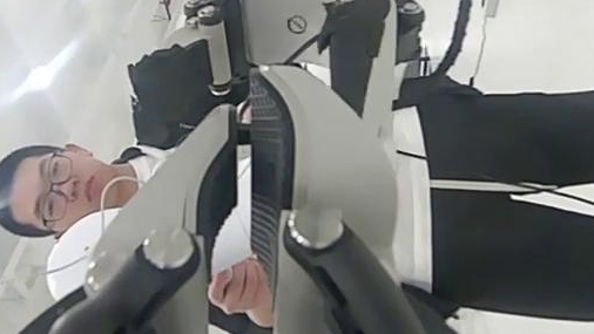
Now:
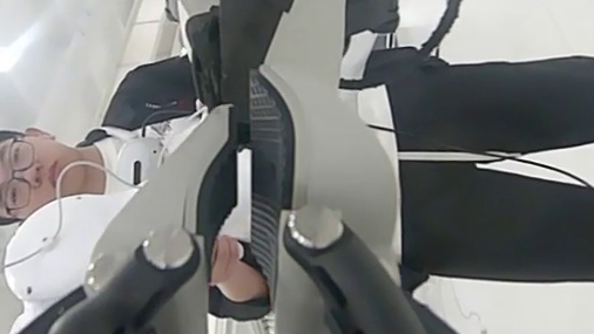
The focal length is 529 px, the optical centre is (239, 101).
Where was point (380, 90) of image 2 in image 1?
[411, 115]
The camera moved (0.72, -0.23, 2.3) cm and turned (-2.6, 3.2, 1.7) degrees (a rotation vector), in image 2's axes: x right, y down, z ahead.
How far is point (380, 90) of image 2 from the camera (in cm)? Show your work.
Same point in image 1: (411, 115)
Lens distortion: small
With the camera's turn undone = (411, 115) rotated by (2.6, -3.2, -1.7) degrees = (379, 86)
Parallax in y = 86 - 90 = -4 px, too small to triangulate
Depth by eye: about 85.7 cm
